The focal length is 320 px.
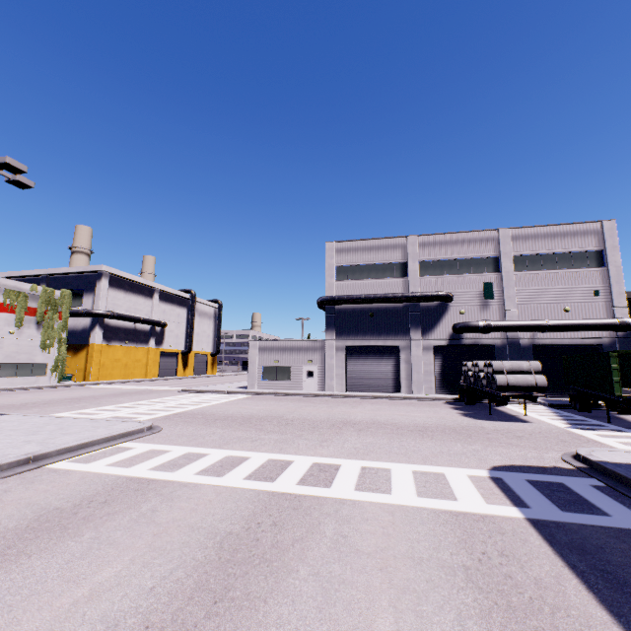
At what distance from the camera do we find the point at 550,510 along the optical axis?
6.41 meters

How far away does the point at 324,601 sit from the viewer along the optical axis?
153 inches

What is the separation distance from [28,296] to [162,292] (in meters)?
21.6

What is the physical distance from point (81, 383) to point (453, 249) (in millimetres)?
45026

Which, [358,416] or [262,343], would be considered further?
[262,343]

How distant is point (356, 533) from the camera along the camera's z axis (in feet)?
17.9

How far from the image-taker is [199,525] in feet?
18.6

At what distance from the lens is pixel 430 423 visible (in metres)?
15.8

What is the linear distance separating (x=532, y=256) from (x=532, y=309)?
15.6ft

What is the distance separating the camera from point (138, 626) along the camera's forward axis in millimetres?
3496

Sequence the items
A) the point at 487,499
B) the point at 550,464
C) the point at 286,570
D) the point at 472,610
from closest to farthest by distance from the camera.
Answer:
the point at 472,610, the point at 286,570, the point at 487,499, the point at 550,464

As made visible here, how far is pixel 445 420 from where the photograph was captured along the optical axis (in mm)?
16656

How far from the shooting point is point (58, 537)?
5234 mm

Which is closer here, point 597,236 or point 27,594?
point 27,594

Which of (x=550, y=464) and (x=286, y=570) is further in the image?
(x=550, y=464)

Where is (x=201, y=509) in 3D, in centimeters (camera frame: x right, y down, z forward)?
(-228, 387, 631)

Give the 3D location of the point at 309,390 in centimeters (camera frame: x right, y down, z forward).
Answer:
(-62, 734, 3070)

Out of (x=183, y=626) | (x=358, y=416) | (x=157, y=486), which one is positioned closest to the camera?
(x=183, y=626)

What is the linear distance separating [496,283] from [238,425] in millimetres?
25286

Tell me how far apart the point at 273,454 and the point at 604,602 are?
805cm

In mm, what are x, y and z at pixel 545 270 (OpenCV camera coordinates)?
(20078, -3912, 27516)

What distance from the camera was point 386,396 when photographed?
26562 millimetres

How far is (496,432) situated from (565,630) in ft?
38.3
